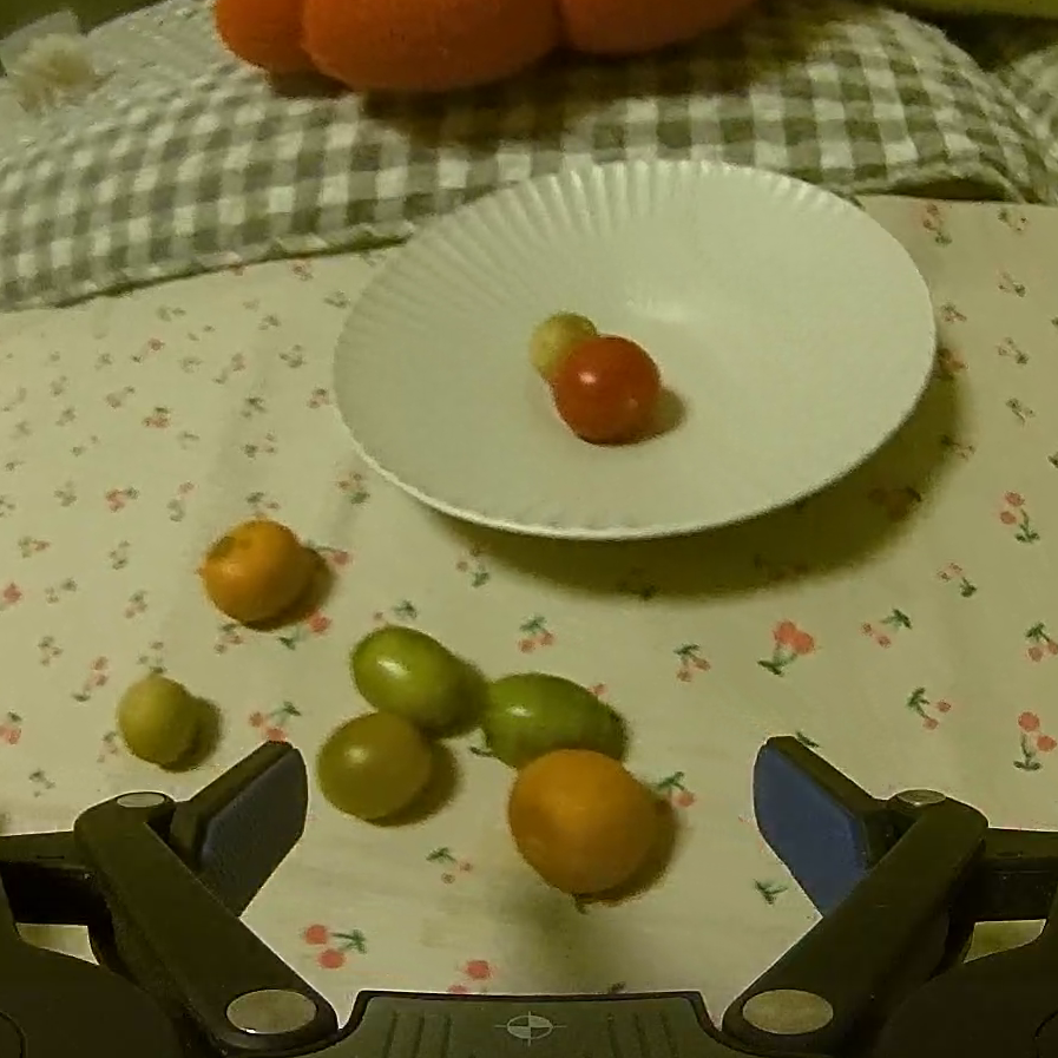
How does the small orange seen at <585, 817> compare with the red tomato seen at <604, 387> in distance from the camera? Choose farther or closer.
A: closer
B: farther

A: closer

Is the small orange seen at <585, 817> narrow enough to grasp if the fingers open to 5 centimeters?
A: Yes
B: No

A: Yes

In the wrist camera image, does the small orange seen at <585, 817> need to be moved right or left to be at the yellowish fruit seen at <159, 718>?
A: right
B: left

B: left

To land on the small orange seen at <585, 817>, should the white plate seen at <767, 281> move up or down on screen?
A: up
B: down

B: down

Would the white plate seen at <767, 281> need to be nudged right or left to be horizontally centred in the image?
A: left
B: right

A: left

